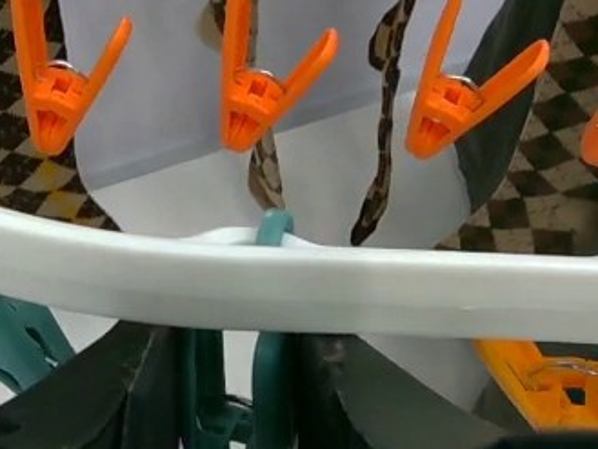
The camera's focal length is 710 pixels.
| the teal plastic clip located at (268,446) distance from lens | 12.8 cm |
| estimated depth of point (182,340) | 12.4 cm |
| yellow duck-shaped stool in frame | false |
